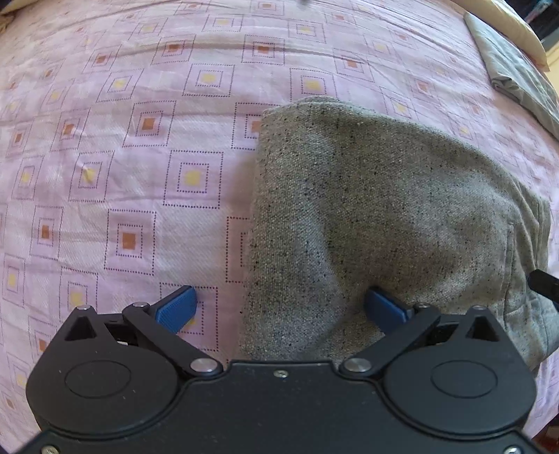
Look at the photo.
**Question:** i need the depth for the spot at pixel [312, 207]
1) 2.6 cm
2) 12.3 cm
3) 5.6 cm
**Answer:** 2

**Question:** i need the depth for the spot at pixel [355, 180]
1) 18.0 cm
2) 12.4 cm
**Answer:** 2

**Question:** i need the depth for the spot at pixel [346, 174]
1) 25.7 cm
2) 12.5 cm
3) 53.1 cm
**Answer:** 2

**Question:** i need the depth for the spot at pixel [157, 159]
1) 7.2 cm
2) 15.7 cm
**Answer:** 2

